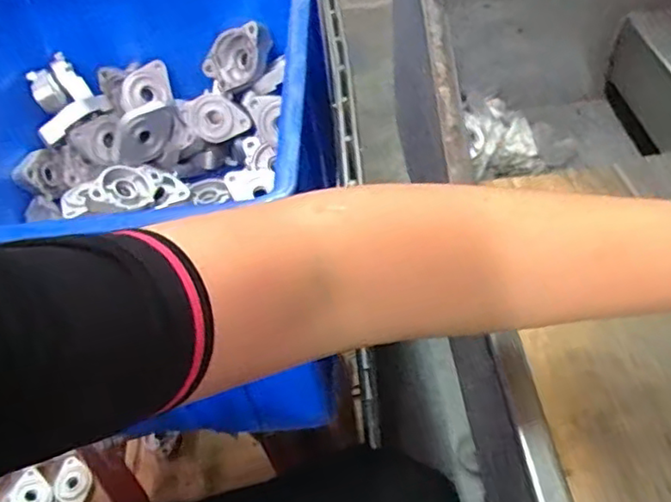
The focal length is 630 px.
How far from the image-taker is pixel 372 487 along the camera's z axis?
57.4cm

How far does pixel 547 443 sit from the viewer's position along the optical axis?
0.321 m

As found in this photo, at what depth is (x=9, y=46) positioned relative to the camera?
0.799 m

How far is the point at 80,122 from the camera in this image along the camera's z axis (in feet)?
2.609

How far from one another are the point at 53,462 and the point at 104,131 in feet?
2.166

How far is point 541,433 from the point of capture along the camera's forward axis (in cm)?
32.5

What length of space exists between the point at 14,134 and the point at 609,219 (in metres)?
0.727

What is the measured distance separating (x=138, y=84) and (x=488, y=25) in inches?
18.13

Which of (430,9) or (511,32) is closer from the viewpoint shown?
(430,9)

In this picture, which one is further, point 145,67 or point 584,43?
point 145,67

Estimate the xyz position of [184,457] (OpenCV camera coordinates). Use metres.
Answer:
(-0.270, 0.370, 1.122)

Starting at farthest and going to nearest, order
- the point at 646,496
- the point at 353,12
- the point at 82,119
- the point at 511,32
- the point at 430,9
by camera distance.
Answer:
the point at 353,12
the point at 82,119
the point at 511,32
the point at 430,9
the point at 646,496

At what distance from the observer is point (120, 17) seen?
840 millimetres

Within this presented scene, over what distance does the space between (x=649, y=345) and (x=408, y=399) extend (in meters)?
0.911

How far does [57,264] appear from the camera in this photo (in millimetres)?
241

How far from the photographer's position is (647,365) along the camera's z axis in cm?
36.9

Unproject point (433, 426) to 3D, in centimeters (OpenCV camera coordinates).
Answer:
(19.0, 34.0, 121.3)

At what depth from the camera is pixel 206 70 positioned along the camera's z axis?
33.73 inches

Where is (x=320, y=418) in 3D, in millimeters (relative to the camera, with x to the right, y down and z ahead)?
(-14, 158, 594)

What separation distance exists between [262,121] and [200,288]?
610 mm

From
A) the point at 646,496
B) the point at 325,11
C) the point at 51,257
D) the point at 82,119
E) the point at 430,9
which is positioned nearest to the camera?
the point at 51,257

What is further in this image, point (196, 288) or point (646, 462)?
point (646, 462)

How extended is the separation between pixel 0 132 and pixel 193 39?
28.3 centimetres
